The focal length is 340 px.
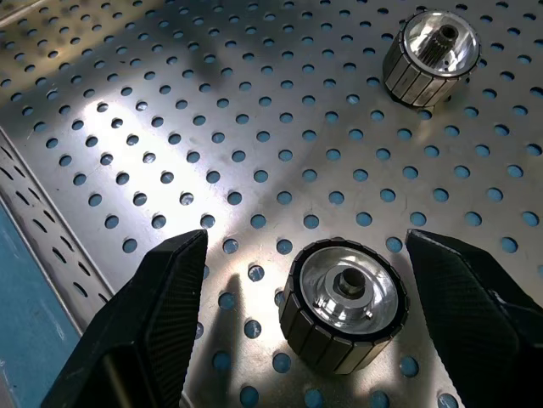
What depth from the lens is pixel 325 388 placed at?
0.352ft

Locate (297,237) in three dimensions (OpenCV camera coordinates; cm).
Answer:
(1.1, 1.3, 13.1)

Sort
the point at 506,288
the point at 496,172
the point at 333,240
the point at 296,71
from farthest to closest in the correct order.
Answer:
the point at 296,71
the point at 496,172
the point at 333,240
the point at 506,288

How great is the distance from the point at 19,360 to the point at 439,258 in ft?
0.420

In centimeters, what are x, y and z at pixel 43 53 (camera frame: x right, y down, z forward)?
(-13.2, -8.9, 19.1)

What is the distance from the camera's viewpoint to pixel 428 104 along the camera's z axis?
152 millimetres

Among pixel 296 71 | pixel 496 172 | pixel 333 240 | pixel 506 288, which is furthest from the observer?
pixel 296 71

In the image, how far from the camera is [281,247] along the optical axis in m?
0.130

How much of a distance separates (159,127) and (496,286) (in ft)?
0.480

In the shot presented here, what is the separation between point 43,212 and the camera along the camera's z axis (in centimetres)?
13.8

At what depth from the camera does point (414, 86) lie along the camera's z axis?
0.144m

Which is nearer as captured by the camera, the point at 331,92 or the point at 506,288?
the point at 506,288

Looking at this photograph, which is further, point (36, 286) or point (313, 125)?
point (313, 125)

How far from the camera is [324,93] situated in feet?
0.529

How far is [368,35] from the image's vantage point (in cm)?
17.6

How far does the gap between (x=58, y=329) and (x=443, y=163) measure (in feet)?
0.513

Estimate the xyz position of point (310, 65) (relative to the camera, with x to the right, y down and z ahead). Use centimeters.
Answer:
(2.2, -7.2, 17.0)

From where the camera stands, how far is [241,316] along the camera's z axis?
0.119m

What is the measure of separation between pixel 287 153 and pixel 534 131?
0.350 feet

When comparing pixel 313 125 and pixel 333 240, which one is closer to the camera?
pixel 333 240

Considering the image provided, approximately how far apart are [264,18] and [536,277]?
181mm

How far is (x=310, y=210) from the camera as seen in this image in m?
0.135

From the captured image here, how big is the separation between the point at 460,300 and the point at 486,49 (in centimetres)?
15.0
